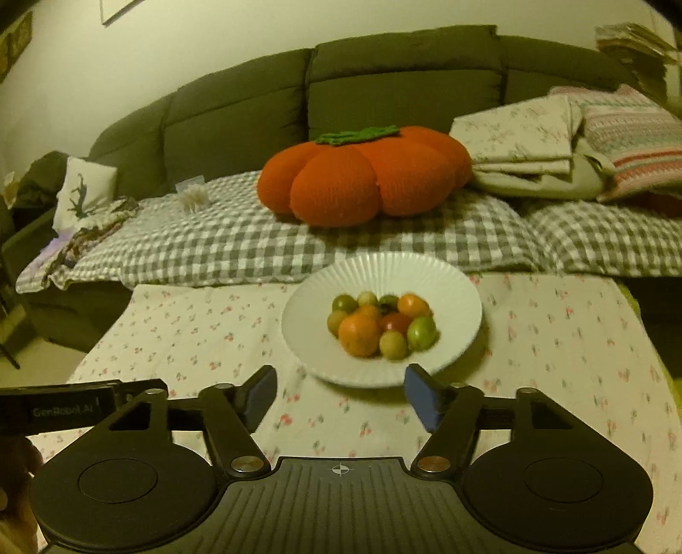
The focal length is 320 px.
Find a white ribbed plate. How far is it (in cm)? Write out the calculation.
Location: (448, 291)
Opposite edges: (281, 320), (480, 320)
Span in the image = 480 − 281 = 199 px
Real span ≈ 20.5 cm
Distance = focal length × real span ÷ span in the image = 320 × 20.5 ÷ 199 = 33.0 cm
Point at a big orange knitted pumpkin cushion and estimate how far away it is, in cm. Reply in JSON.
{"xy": [342, 180], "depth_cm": 40.5}
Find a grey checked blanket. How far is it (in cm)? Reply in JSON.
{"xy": [233, 241], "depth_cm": 49.4}
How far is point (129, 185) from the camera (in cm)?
100.8
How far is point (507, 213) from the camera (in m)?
0.464
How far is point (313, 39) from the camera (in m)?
0.860
